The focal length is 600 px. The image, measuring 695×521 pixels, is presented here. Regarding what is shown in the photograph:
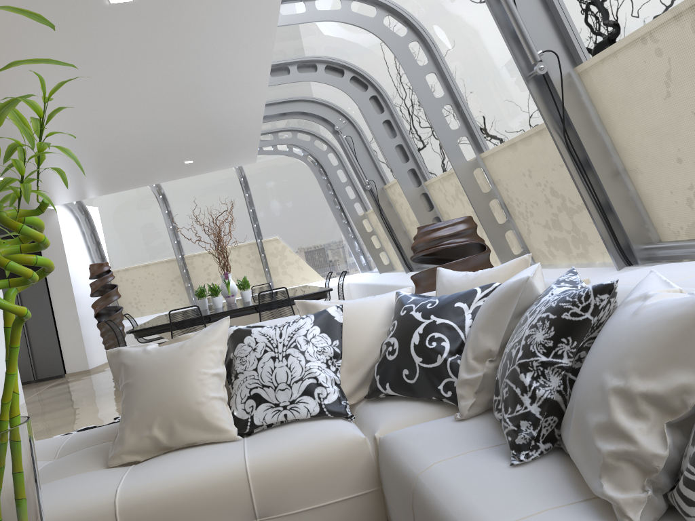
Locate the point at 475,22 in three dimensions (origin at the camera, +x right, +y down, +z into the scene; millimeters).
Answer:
(906, -1685, 4262)

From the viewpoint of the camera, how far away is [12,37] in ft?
12.5

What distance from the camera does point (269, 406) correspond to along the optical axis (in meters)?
2.50

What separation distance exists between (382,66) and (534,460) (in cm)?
507

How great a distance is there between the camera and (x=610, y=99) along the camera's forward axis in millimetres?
3303

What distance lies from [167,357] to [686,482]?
201 cm

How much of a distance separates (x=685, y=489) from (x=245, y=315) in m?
6.40

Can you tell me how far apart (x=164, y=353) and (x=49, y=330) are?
9.08 m

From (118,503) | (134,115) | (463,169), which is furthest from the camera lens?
(134,115)

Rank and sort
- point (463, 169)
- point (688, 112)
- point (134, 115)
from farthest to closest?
1. point (134, 115)
2. point (463, 169)
3. point (688, 112)

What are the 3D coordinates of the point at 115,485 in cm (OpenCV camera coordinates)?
(-85, 82, 219)

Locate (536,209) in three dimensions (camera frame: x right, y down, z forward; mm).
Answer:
(1455, -389, 4632)

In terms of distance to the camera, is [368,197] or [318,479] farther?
[368,197]

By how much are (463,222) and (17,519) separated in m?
3.47

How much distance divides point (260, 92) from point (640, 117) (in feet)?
12.7

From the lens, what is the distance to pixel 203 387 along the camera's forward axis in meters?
2.50

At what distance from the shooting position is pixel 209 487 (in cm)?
212

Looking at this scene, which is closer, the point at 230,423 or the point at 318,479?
the point at 318,479

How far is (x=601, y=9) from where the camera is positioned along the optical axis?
3138 millimetres

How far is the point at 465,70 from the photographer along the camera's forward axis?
4721 mm

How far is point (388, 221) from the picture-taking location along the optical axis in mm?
8027

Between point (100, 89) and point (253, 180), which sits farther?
point (253, 180)

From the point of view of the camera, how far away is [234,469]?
2.17 meters
